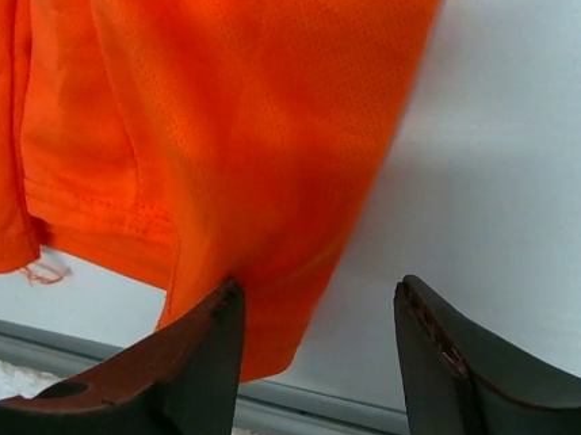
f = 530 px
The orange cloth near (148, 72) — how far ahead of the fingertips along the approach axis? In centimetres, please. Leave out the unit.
4.1
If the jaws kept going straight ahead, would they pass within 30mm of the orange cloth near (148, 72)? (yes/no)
No
